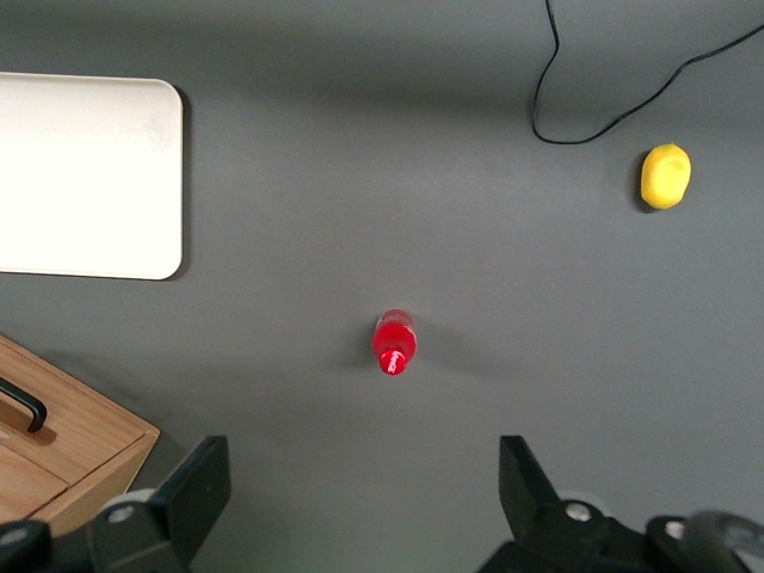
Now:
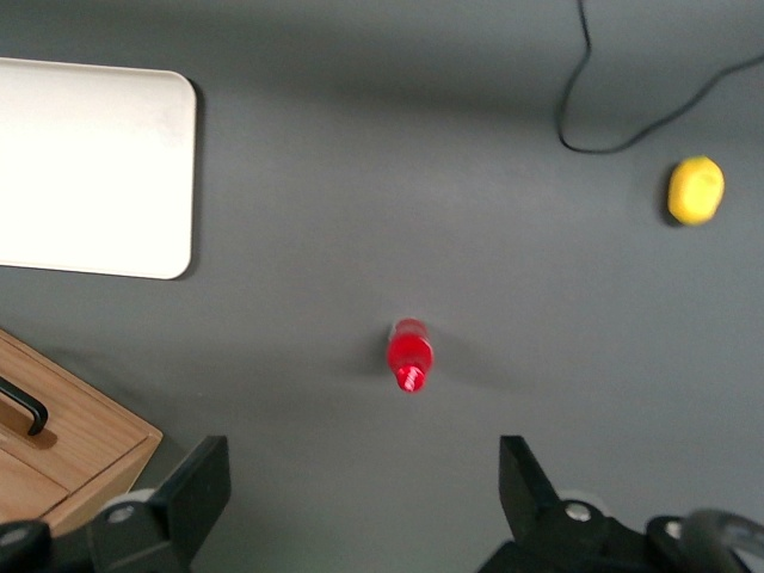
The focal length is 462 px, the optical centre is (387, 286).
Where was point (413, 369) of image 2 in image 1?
[395, 353]
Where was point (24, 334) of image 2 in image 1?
[22, 339]
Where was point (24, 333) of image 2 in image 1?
[22, 337]
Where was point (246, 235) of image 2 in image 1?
[235, 235]
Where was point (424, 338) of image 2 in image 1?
[408, 326]
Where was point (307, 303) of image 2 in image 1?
[296, 299]
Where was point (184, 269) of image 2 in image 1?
[175, 269]
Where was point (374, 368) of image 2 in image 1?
[363, 359]
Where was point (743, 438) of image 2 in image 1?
[724, 416]
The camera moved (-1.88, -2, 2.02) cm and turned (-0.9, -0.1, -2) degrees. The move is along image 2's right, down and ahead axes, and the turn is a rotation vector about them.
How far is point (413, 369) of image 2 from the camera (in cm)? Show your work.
Match in image 1: (395, 353)
Lens distortion: small
Corrected for the turn = (395, 353) rotated by (0.9, 0.1, 2) degrees = (394, 346)
Shift in y = 346 - 369 = -23 px
Pixels from centre = 346 - 286 = 60 px
Depth = (focal length * move down - pixels from centre * move ahead) / shift = (462 * (-2) - 60 * 2.02) / (-23) = (-924 - 121.2) / (-23) = -1045.2 / (-23) = 45.4 cm
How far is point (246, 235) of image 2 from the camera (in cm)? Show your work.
Match in image 1: (235, 235)
Lens distortion: small
Corrected for the turn = (235, 235) rotated by (0.9, 0.1, 2) degrees = (238, 222)
Shift in y = 222 - 235 = -13 px
Pixels from centre = 222 - 286 = -64 px
Depth = (focal length * move down - pixels from centre * move ahead) / shift = (462 * (-2) - (-64) * 2.02) / (-13) = (-924 - (-129.28)) / (-13) = -794.72 / (-13) = 61.1 cm
